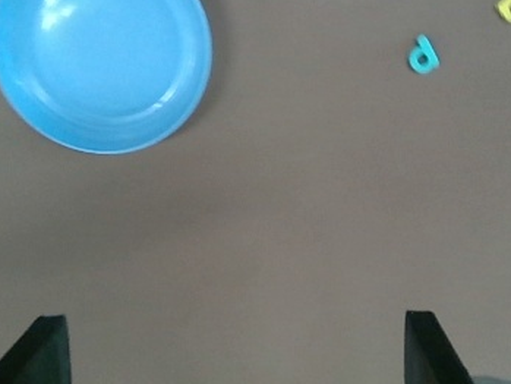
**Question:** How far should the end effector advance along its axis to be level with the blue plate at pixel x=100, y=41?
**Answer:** 36.9 cm

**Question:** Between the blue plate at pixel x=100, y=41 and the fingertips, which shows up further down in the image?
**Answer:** the fingertips

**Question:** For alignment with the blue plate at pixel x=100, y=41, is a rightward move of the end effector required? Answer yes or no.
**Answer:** no

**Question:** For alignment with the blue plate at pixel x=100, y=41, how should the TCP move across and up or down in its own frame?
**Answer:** 15.2 cm left and 9.2 cm up

